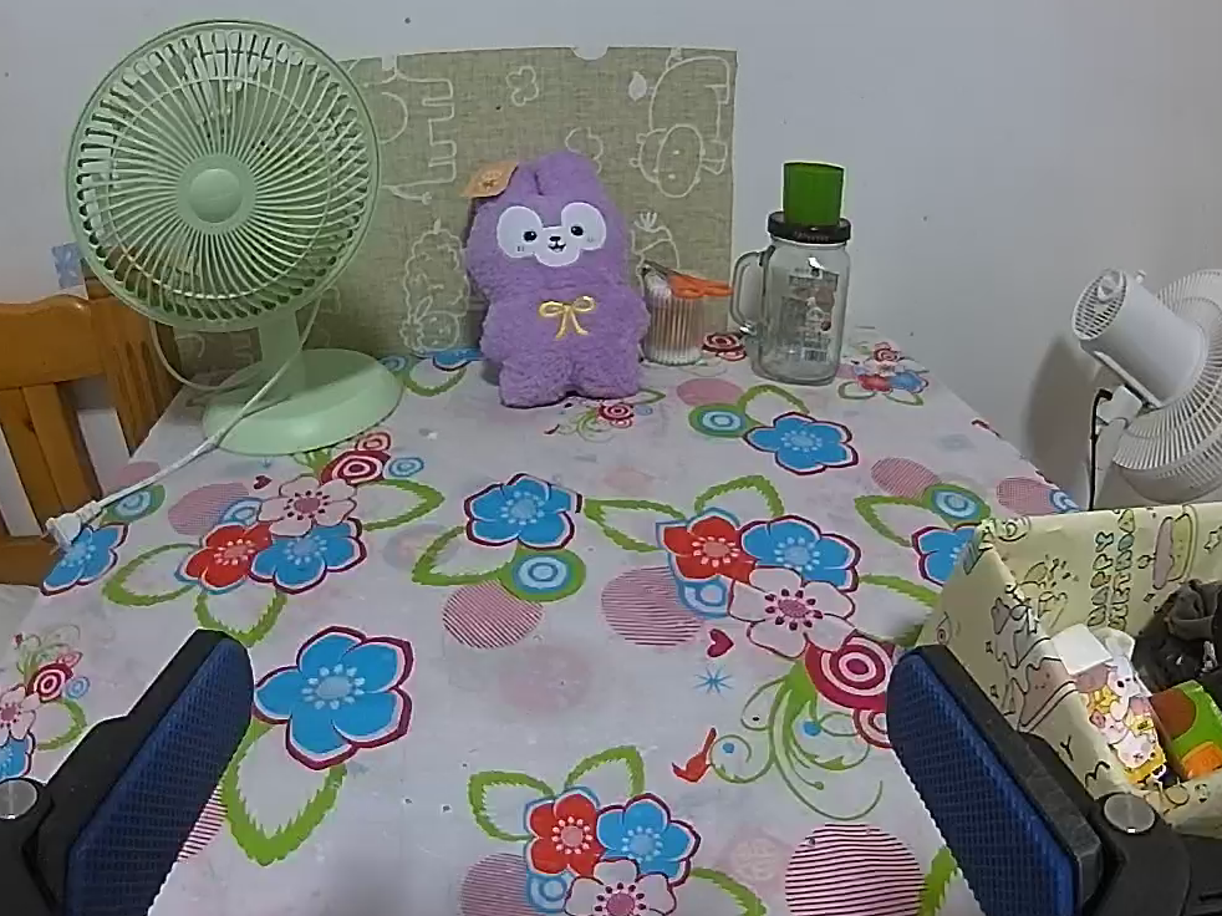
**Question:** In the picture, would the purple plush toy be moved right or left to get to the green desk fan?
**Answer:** Left

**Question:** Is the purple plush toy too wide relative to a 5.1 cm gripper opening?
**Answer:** Yes

